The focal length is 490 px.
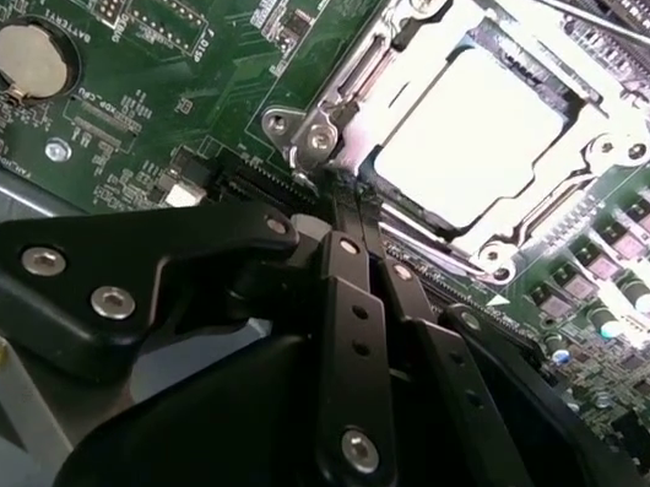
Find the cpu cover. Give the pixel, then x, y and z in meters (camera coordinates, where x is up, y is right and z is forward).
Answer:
(412, 26), at (0.056, 0.023, 0.126)

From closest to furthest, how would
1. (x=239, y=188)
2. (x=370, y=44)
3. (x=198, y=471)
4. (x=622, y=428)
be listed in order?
(x=198, y=471)
(x=370, y=44)
(x=239, y=188)
(x=622, y=428)

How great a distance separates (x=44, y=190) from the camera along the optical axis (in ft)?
0.511

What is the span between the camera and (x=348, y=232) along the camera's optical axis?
125 mm

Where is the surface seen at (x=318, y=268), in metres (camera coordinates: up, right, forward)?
(-0.005, -0.002, 0.108)

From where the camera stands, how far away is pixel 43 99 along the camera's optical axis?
13.5cm

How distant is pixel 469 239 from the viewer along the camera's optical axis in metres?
0.160

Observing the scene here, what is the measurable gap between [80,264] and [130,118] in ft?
0.273

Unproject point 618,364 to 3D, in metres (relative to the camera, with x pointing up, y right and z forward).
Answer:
(-0.049, 0.118, 0.198)

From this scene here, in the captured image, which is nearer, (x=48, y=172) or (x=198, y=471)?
(x=198, y=471)

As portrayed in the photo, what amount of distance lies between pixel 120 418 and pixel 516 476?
57 mm

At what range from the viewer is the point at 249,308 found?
107 millimetres

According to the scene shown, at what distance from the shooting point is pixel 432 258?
16.9 centimetres

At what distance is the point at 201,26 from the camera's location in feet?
0.429

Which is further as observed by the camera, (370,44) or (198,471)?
(370,44)

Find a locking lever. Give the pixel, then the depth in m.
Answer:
[553, 7], 0.128 m

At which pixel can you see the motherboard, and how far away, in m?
[199, 52], 0.134 m

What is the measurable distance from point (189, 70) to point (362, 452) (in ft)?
0.375

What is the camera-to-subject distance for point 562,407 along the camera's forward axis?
3.99 inches
